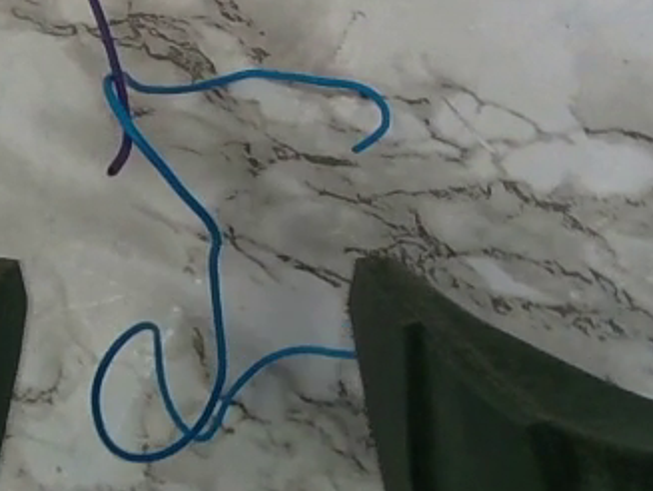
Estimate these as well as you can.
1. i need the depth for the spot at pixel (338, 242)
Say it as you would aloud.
eight inches
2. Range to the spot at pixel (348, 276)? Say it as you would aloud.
eight inches
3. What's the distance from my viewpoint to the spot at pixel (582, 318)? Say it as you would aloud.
eight inches
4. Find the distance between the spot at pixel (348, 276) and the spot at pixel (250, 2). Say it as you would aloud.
three inches
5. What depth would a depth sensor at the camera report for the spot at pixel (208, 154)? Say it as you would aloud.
eight inches
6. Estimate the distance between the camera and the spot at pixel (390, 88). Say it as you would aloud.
eight inches
